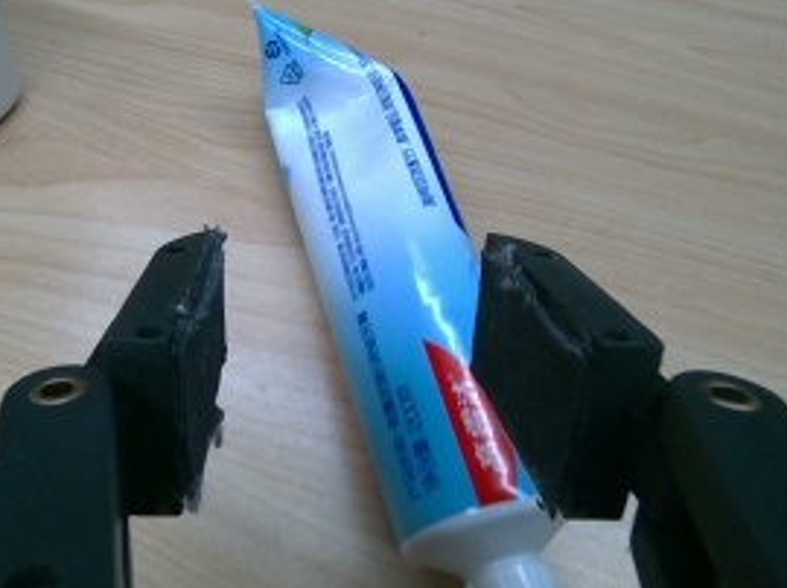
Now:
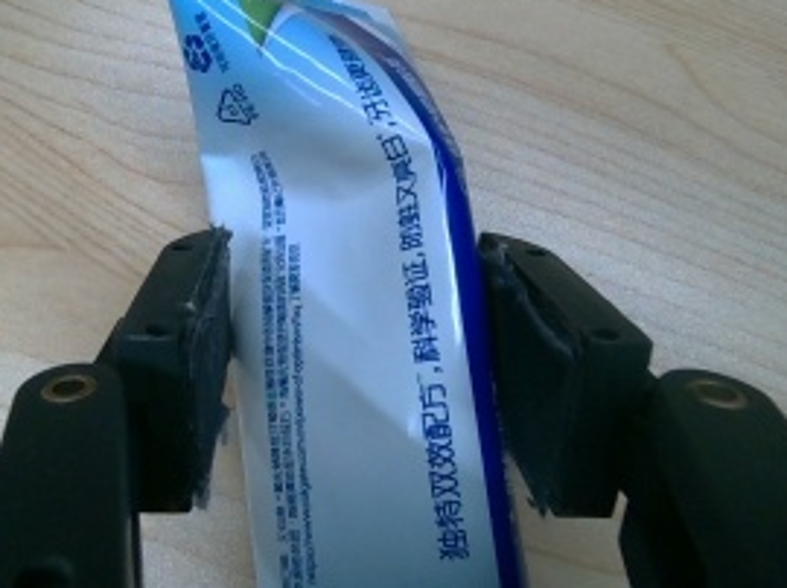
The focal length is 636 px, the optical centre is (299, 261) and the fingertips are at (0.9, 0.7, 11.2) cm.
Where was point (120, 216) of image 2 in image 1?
[210, 163]
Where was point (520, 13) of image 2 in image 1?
[425, 75]
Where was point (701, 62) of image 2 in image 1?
[521, 93]
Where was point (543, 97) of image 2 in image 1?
[445, 108]
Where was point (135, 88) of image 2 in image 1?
[216, 108]
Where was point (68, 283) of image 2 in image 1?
[179, 193]
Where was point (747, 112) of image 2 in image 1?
[550, 112]
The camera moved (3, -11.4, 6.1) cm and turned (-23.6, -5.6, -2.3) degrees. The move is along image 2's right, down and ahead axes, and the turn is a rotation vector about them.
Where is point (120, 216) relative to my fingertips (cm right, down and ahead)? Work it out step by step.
Same point in image 1: (210, 163)
Lens distortion: small
Without the rotation = (210, 163) rotated by (23.6, 5.6, 2.3) degrees = (274, -143)
Disparity in y = -143 - 216 = -359 px
Pixels from centre = -143 - 261 = -404 px
Depth = (focal length * move down - pixels from centre * move ahead) / disparity = (636 * (-11.4) - (-404) * 6.1) / (-359) = (-7250.4 - (-2464.4)) / (-359) = -4786 / (-359) = 13.3 cm
Right of the camera = (x - centre x) * depth / focal length = (120 - 299) * 13.3 / 636 = -3.7 cm
Down from the camera = (y - centre y) * depth / focal length = (216 - 261) * 13.3 / 636 = -0.9 cm
From the fingertips = (right, down, depth) - fingertips = (-3.7, -0.9, 13.3) - (0.9, 0.7, 11.2) = (-4.6, -1.6, 2.1) cm
Is that point where the fingertips would close? no
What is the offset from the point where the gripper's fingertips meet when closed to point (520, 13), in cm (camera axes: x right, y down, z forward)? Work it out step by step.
Same point in image 1: (425, 75)
Lens distortion: small
Without the rotation = (425, 75) rotated by (23.6, 5.6, 2.3) degrees = (549, -274)
Disparity in y = -274 - 13 = -287 px
Pixels from centre = -274 - 261 = -535 px
Depth = (focal length * move down - pixels from centre * move ahead) / disparity = (636 * (-11.4) - (-535) * 6.1) / (-287) = (-7250.4 - (-3263.5)) / (-287) = -3986.9 / (-287) = 13.9 cm
Right of the camera = (x - centre x) * depth / focal length = (520 - 299) * 13.9 / 636 = 4.8 cm
Down from the camera = (y - centre y) * depth / focal length = (13 - 261) * 13.9 / 636 = -5.4 cm
From the fingertips = (right, down, depth) - fingertips = (4.8, -5.4, 13.9) - (0.9, 0.7, 11.2) = (3.9, -6.1, 2.7) cm
Is that point where the fingertips would close? no
